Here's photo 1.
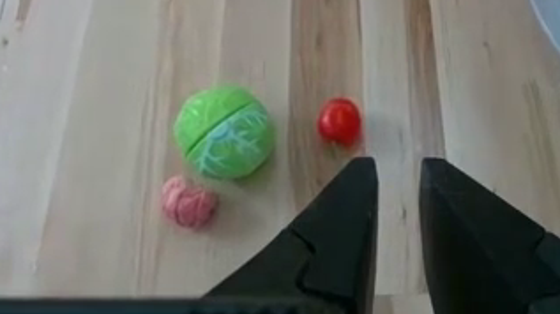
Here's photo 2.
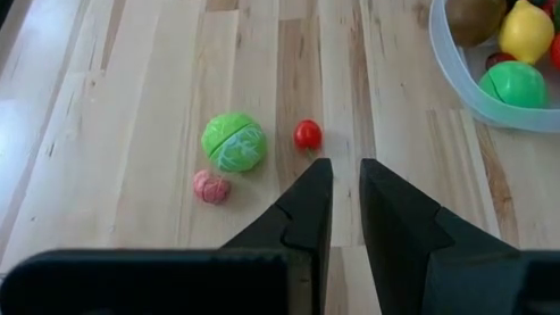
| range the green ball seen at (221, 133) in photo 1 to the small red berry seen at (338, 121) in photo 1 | 2.4in. |
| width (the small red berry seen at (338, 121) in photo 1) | 0.9in. |
